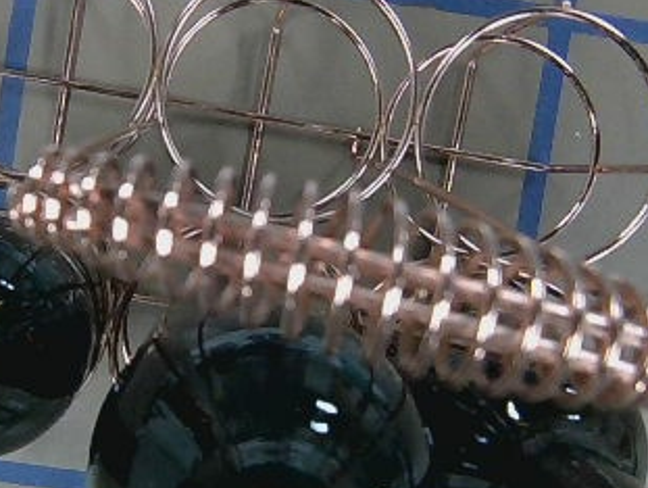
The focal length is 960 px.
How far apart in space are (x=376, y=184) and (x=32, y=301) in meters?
0.123

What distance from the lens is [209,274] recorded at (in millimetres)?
111

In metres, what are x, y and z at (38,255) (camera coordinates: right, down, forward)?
(-0.081, 0.003, 0.266)

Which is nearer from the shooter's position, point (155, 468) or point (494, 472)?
point (155, 468)

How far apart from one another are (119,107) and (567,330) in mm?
336

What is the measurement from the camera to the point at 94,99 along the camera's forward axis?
0.419 meters

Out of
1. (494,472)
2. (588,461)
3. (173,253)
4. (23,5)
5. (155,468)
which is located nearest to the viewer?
(173,253)

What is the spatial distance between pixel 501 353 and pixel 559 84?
0.350 meters

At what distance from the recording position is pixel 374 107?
1.431 feet

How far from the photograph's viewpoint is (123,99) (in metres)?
0.421

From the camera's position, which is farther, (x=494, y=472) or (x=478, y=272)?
(x=494, y=472)

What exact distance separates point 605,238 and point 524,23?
104 mm

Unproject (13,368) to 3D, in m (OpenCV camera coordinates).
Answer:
(-0.082, 0.033, 0.247)

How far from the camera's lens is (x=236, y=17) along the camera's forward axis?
1.397 feet

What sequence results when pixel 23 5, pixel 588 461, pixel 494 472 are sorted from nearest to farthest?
1. pixel 588 461
2. pixel 494 472
3. pixel 23 5

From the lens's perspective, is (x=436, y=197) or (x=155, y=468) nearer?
(x=155, y=468)

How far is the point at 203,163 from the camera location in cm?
42.8

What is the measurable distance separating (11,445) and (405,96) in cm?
24.7

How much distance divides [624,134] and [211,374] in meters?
0.319

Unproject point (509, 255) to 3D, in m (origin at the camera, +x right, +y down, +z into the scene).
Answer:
(0.022, 0.001, 0.121)

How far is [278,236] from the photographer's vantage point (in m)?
0.110

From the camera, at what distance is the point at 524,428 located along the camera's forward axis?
0.876 feet

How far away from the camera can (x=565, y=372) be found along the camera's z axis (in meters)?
0.120
